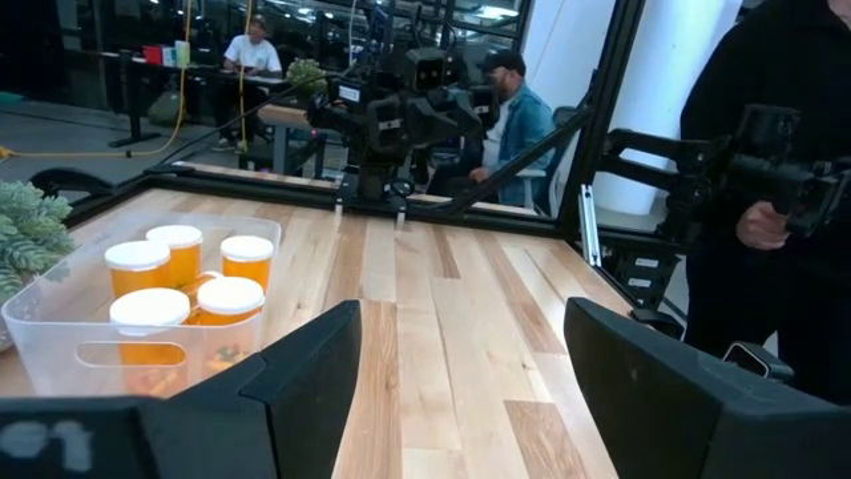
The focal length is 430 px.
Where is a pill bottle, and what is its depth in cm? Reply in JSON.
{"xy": [137, 258], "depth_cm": 30.1}
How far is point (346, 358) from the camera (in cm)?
9.3
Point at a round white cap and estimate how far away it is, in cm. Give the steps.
Pixel: (232, 297)
Opposite edges: (197, 296), (263, 296)
Apparent span = 263 - 197 = 66 px
True span: about 4.3 cm
Distance from the camera = focal length * true span / apparent span = 430 * 4.3 / 66 = 28.0 cm
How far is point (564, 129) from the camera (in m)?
0.712
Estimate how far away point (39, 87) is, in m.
3.711
